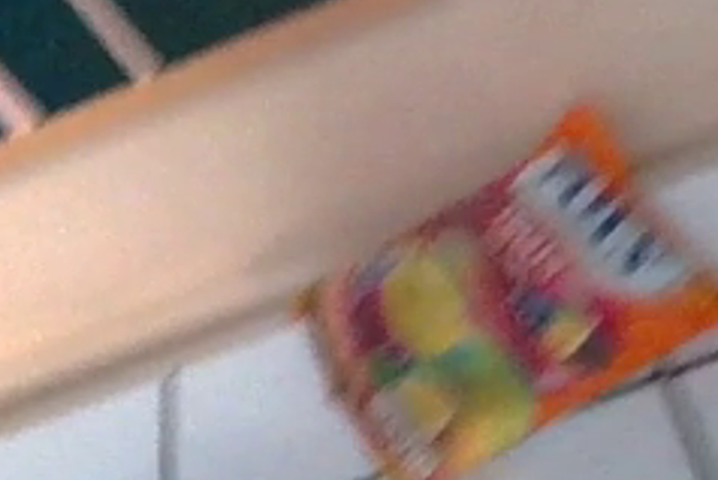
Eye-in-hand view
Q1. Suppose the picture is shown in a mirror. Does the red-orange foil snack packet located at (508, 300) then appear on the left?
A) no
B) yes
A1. B)

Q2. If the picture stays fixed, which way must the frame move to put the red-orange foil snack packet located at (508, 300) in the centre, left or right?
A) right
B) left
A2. A)

